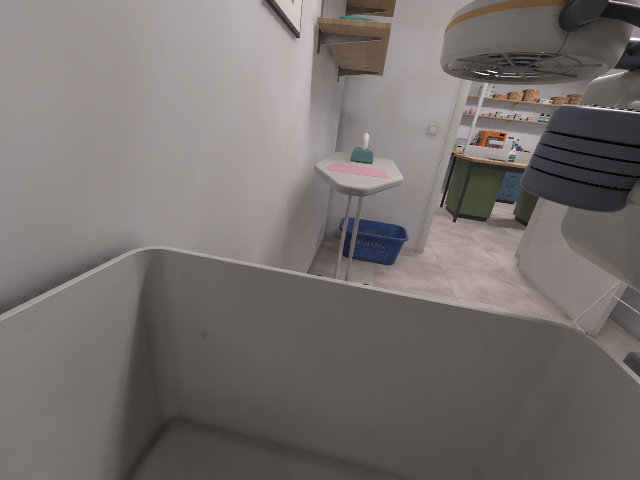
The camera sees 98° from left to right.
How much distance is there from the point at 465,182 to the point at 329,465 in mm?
3914

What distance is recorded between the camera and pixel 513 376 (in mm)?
348

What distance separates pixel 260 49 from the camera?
2.223ft

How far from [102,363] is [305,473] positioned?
32.8cm

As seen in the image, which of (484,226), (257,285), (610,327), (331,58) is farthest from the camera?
(484,226)

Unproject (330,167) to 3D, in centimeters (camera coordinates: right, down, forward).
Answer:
(4.3, -29.5, 114.0)

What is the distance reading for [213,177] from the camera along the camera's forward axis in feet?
1.87

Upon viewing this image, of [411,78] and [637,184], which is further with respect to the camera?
[411,78]

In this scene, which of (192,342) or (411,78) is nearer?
(192,342)

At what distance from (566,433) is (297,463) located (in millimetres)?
358

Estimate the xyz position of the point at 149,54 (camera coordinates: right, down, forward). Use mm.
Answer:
(-221, -240, 363)

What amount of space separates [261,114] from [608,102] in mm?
752

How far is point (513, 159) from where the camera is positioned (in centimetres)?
369.2

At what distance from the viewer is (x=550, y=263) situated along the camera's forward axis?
2203 millimetres

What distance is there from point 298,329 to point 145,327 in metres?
0.22

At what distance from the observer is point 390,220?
8.689 feet

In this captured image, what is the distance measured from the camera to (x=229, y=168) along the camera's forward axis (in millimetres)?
629

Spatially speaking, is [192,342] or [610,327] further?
[610,327]

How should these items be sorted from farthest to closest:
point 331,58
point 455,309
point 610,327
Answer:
point 610,327, point 331,58, point 455,309

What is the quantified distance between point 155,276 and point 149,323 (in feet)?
0.23

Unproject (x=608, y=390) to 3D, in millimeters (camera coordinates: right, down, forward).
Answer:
(283, 148, 274)

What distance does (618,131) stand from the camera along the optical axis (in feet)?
0.67

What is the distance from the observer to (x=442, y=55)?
55.1 centimetres
